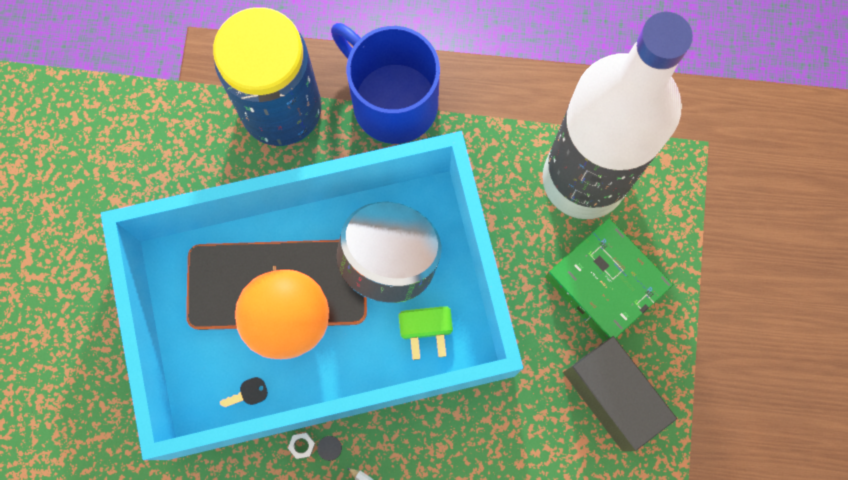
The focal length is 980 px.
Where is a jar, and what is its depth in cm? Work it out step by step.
Pixel: (268, 76)
Edges: (229, 97), (308, 55)
Span in the image = √((308 - 229)² + (97 - 55)²) = 89 px
Actual span ≈ 7.1 cm
Depth = focal length × actual span / span in the image = 980 × 7.1 / 89 = 78.2 cm
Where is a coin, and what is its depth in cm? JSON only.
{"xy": [329, 448], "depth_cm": 82.2}
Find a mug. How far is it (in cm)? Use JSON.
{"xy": [391, 81], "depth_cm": 89.2}
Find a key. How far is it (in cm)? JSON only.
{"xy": [248, 393], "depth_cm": 82.8}
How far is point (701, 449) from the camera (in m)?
0.825
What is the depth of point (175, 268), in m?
0.854
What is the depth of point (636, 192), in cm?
87.4
